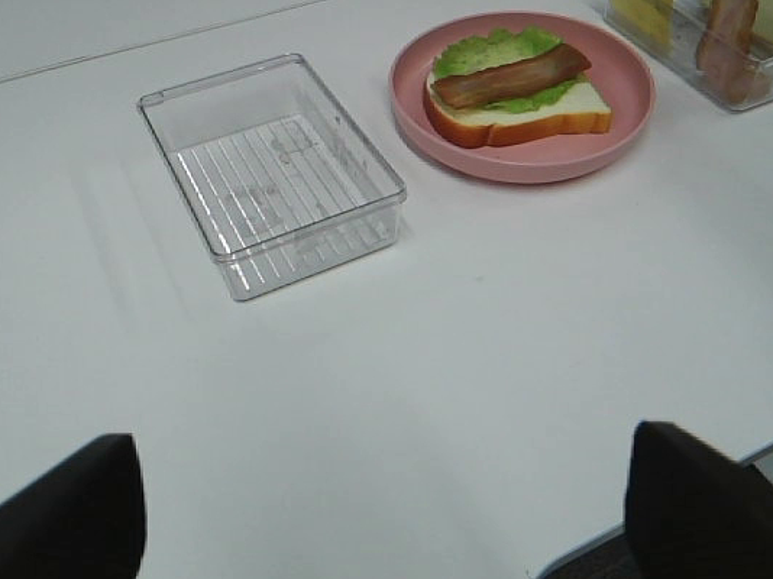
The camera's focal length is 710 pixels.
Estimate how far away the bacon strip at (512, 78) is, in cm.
60.0
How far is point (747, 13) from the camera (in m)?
0.531
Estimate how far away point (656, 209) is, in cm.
51.7
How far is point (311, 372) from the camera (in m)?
0.430
